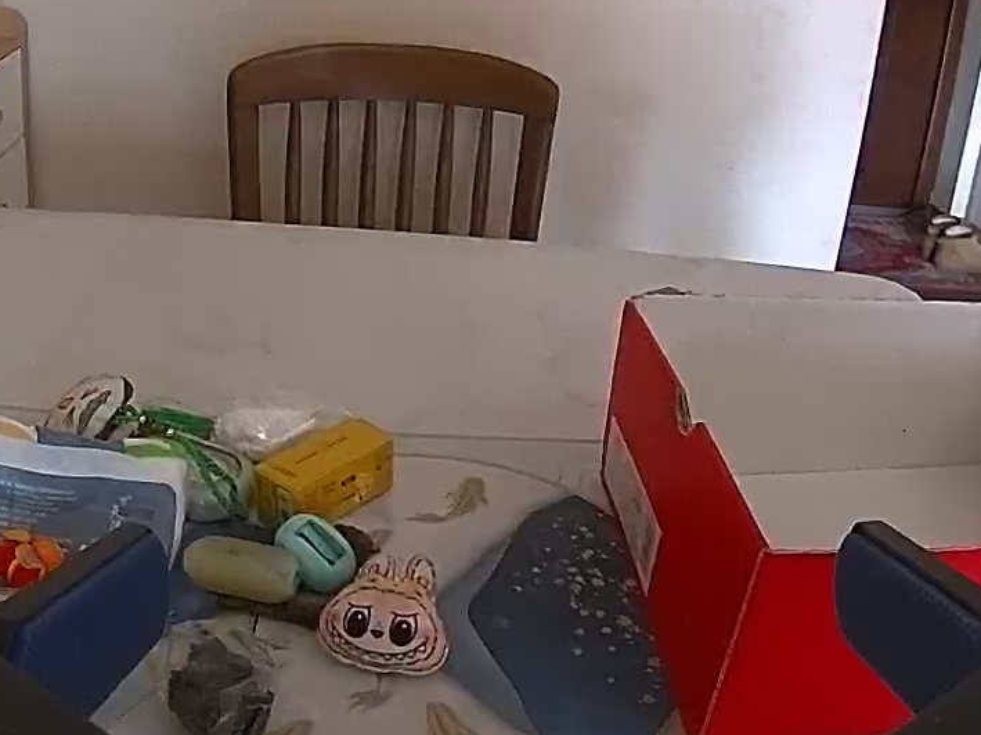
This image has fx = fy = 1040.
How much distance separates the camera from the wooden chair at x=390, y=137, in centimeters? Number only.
145.7
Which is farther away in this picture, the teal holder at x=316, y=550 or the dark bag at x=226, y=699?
teal holder
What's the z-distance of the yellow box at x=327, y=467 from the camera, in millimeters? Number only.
497
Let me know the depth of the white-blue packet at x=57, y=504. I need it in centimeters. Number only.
42.7
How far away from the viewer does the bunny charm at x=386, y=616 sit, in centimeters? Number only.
41.1
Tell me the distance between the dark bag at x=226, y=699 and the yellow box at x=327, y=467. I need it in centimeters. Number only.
16.4
